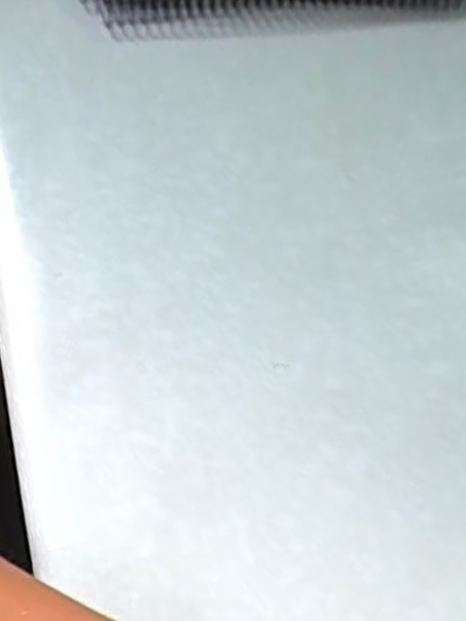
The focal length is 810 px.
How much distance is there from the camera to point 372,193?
413 millimetres

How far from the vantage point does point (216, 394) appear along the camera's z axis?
0.359 m

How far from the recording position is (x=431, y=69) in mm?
444

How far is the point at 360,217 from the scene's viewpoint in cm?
40.6

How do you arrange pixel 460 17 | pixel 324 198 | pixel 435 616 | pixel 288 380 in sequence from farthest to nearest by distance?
pixel 460 17 > pixel 324 198 > pixel 288 380 > pixel 435 616

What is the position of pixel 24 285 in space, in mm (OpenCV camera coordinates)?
(-96, -11, 368)

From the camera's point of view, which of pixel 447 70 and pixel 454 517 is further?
pixel 447 70

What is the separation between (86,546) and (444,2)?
1.109 feet

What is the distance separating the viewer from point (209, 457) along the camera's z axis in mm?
346

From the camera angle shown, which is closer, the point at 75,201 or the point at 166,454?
the point at 166,454

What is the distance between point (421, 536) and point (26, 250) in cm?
21.8

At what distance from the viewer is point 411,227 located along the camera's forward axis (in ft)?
1.332

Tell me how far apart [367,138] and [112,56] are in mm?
138

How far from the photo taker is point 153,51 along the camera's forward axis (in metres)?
0.436

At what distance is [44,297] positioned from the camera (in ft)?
1.198

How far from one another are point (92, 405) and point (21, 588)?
9.4 cm

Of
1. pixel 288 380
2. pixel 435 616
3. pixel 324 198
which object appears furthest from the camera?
pixel 324 198

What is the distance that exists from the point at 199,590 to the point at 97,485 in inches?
2.39

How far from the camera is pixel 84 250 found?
378mm

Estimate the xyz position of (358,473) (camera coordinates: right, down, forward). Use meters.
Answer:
(0.054, 0.071, 0.351)

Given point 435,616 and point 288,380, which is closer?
point 435,616

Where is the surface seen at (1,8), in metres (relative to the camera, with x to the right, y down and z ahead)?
(-0.122, -0.157, 0.431)

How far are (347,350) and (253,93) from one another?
0.146 metres
